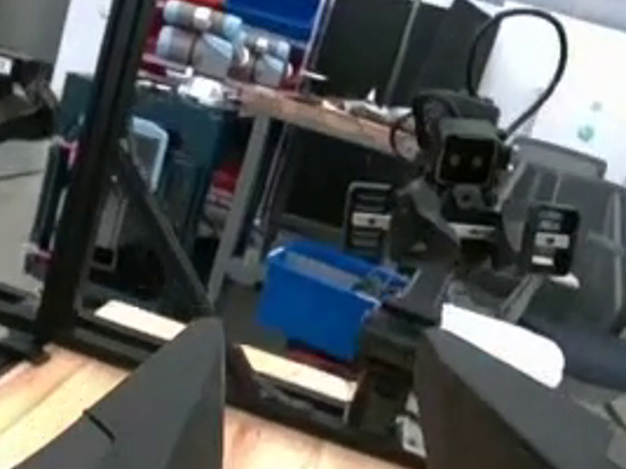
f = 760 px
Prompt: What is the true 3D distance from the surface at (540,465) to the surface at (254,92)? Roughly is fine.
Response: 269 centimeters

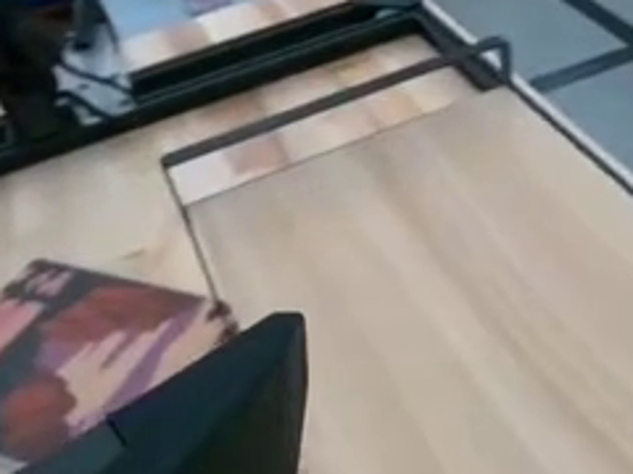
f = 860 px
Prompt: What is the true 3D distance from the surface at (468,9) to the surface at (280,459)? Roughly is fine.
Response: 239 centimeters

